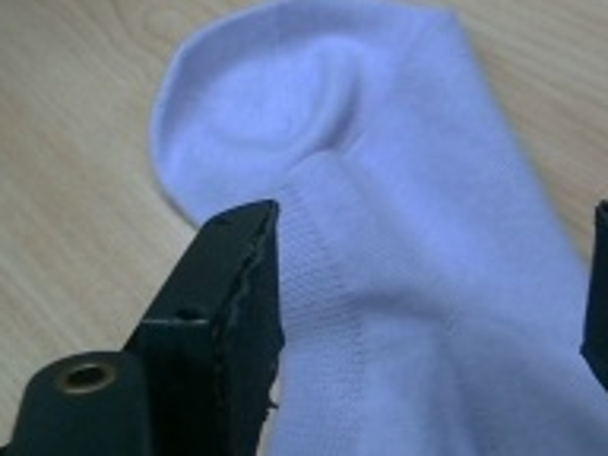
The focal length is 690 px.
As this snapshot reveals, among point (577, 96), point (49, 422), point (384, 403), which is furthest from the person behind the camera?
point (577, 96)

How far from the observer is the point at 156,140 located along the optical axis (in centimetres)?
16.8

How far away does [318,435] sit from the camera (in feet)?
0.439

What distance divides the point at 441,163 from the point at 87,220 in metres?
0.085

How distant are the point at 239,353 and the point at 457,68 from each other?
0.365ft

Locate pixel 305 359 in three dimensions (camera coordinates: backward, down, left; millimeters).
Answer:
(-139, 26, -1)

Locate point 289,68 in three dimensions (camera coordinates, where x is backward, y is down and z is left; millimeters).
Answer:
(-180, -42, 3)

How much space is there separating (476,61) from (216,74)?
0.066 m

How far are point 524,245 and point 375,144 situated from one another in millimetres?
42

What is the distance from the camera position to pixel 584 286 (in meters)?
0.139

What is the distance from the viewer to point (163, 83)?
170mm

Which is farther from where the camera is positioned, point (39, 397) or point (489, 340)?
point (489, 340)

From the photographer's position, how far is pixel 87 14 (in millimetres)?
206

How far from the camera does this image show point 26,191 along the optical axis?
0.581ft

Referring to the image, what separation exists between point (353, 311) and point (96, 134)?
87mm

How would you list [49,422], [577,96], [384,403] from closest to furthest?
1. [49,422]
2. [384,403]
3. [577,96]

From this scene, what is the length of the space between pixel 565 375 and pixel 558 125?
65mm

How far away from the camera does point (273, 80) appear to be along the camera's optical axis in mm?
179

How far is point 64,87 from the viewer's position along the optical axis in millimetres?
193

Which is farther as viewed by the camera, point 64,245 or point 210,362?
point 64,245

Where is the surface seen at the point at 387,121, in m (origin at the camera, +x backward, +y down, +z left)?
(-0.163, -0.025, -0.020)

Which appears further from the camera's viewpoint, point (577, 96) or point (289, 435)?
point (577, 96)

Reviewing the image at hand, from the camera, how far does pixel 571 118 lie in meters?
0.164
